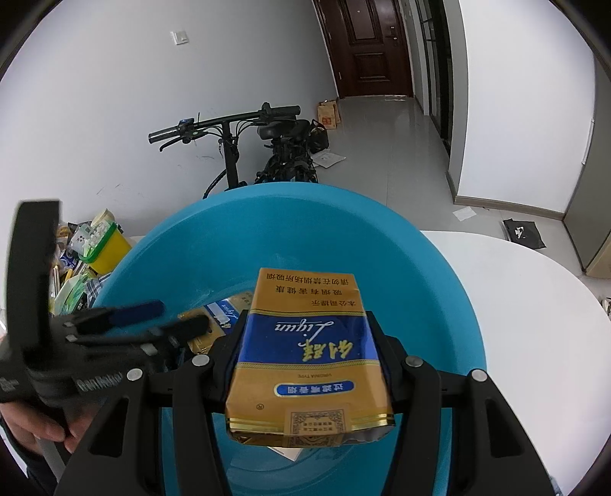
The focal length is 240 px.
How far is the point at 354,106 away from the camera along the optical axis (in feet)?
9.036

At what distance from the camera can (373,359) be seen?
7.9 cm

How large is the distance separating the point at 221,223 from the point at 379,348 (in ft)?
0.682

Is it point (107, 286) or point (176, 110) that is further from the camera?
point (176, 110)

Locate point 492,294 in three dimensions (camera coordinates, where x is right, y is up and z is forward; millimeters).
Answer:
(201, -42, 189)

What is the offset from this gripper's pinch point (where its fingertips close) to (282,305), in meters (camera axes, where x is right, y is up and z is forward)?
(-0.011, 0.014, -0.026)

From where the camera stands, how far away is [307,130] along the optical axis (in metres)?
1.339

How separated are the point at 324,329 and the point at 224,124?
2.377 feet

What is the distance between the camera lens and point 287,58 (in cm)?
157.7

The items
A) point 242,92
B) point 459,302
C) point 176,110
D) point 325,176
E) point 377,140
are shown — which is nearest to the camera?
point 459,302

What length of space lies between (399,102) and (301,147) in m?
2.531

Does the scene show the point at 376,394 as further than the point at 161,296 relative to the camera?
No

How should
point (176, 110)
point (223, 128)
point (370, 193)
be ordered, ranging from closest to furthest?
1. point (223, 128)
2. point (176, 110)
3. point (370, 193)

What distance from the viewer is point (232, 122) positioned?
669mm

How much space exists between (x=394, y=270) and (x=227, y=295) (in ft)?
0.637

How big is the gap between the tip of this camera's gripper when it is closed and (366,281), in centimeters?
7.0

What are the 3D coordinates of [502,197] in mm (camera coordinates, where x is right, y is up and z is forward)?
(1250, 364, 1050)

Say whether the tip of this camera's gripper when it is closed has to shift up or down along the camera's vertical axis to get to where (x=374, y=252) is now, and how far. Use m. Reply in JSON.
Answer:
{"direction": "up", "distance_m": 0.038}

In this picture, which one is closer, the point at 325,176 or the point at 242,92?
the point at 242,92

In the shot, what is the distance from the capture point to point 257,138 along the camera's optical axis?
4.529 ft

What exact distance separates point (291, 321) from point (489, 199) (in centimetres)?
158.8

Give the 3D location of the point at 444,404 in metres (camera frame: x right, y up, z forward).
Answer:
(0.051, -0.054, 0.060)

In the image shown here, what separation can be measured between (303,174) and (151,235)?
4.094 ft

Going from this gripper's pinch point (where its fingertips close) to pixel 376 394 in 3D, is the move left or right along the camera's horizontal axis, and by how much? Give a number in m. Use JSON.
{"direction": "right", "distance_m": 0.023}

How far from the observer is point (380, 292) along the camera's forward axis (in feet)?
0.539

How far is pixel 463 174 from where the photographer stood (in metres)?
1.073

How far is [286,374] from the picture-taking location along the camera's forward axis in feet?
0.244
